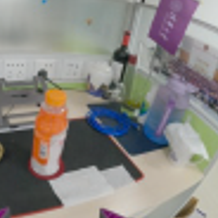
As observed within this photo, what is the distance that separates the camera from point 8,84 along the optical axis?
62.5 centimetres

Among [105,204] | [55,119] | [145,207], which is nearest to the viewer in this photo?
[55,119]

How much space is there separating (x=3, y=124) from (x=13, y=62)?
9.99 inches

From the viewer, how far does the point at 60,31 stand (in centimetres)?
73.7

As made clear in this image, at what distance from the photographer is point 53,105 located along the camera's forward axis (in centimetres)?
35.9

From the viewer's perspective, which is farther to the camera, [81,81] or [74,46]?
[81,81]

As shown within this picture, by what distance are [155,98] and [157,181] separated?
0.270 meters

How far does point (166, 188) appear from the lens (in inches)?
20.50

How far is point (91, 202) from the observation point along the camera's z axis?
412 mm

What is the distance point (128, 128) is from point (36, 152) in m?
0.381

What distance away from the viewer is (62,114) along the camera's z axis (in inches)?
14.71

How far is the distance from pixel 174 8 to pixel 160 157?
0.460 m

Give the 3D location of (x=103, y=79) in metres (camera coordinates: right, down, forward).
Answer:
(-0.020, -0.114, 0.795)

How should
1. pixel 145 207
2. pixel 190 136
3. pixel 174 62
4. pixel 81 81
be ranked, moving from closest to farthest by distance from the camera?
1. pixel 145 207
2. pixel 190 136
3. pixel 174 62
4. pixel 81 81

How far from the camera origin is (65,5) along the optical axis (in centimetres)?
69.1

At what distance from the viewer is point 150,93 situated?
0.721 meters

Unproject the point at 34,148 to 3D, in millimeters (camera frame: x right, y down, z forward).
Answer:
(-151, 80, 398)

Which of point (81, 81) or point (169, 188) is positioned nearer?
point (169, 188)

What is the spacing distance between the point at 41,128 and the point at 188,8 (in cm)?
52.4

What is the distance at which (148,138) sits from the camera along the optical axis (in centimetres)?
69.9

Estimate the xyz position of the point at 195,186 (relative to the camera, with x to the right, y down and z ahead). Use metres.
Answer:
(0.315, 0.248, 0.635)

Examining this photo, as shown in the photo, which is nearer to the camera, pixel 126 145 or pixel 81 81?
pixel 126 145

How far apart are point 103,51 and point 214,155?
2.003 ft
